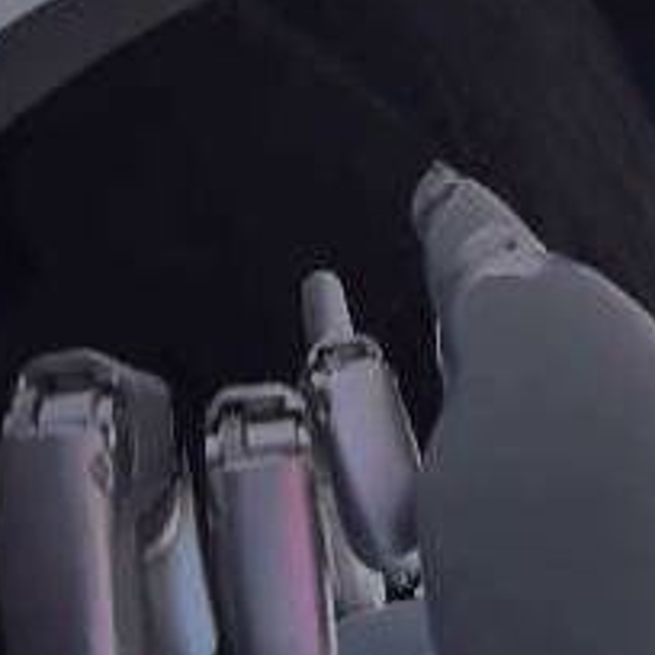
**Give me the depth of point [142, 14].**
24.5 centimeters.

**Less than 20 centimeters from the camera: is that where point [168, 33] is?**
No.

**How far does point [130, 52] lie from the point of view of this shot?**
25.6 centimeters.

**dist point [142, 14] to point [130, 52]?**
2.1 centimeters.

**Find the distance between point [203, 11] and the camera.**
28.9 centimeters.

**Q: distance between point [203, 11] and point [168, 33]?**
3.4 centimeters.

